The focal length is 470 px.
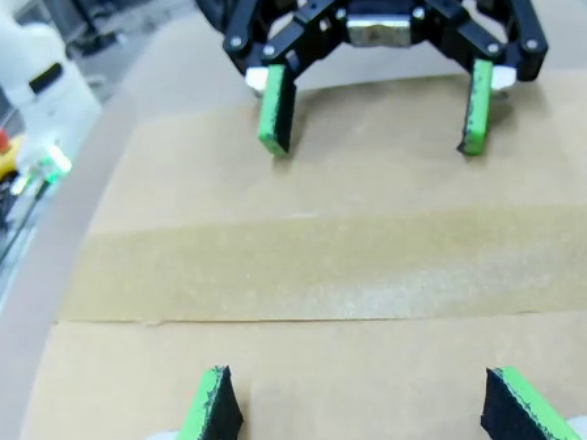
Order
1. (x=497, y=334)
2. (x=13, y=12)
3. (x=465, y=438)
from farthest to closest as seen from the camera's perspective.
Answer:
(x=13, y=12) > (x=497, y=334) > (x=465, y=438)

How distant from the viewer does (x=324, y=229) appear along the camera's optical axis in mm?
192

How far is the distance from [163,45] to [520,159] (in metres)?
0.573

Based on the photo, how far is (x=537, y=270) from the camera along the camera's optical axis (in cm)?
15.4

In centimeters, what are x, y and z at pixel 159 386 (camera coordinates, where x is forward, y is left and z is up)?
(15.9, 4.9, -5.8)

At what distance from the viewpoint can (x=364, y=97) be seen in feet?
0.805

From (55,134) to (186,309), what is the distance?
0.571 metres

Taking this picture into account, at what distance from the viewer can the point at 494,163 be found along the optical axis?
0.193 meters

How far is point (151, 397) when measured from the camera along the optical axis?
0.157 m

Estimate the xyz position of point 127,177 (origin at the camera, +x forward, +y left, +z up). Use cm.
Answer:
(25.2, 9.1, 2.4)

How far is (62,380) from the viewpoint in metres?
0.172

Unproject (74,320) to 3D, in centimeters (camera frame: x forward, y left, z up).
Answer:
(19.4, 9.8, -4.2)

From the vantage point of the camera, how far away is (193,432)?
10.4 centimetres

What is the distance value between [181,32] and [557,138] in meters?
0.588

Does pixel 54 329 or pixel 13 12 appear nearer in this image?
pixel 54 329

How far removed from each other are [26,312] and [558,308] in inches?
15.66

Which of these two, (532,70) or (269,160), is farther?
(269,160)

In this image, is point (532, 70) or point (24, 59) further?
point (24, 59)

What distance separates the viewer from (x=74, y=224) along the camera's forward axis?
423 millimetres

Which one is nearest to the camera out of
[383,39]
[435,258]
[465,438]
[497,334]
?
[465,438]

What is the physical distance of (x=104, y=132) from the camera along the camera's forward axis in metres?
0.516

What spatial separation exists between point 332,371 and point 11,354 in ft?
1.061

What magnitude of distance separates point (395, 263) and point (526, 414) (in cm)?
8.4
